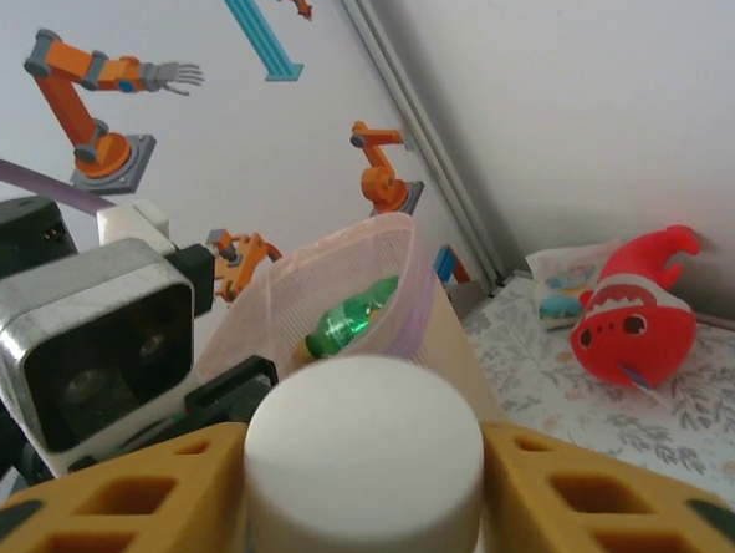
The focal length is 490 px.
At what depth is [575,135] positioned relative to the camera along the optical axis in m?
0.630

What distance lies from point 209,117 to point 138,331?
592mm

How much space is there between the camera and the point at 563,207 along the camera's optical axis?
73.5 cm

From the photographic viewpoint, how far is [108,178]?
60.8 centimetres

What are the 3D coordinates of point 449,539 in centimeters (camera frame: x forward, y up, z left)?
(7.5, -4.0, -1.2)

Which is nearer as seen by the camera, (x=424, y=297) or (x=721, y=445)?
(x=424, y=297)

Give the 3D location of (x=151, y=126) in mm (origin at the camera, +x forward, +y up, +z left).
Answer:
(618, 193, 278)

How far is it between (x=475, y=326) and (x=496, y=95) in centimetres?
35.8

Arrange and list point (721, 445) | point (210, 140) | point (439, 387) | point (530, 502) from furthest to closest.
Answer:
point (210, 140) > point (721, 445) > point (439, 387) > point (530, 502)

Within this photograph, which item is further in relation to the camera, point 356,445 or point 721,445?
point 721,445

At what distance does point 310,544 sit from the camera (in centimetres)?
7.2

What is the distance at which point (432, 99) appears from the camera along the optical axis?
79.0 centimetres

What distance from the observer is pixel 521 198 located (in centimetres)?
80.1

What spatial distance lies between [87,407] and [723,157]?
595 mm

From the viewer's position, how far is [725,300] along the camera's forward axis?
61.3cm

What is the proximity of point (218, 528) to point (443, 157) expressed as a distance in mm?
777

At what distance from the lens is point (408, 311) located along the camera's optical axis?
402 millimetres

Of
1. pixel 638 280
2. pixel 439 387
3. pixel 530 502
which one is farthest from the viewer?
pixel 638 280

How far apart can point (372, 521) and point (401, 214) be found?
47.1 cm

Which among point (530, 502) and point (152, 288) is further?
point (152, 288)

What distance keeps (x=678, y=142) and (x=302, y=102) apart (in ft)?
1.559

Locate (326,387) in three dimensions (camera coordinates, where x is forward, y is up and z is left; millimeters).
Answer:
(95, -21, 8)

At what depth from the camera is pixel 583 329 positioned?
1.879 feet
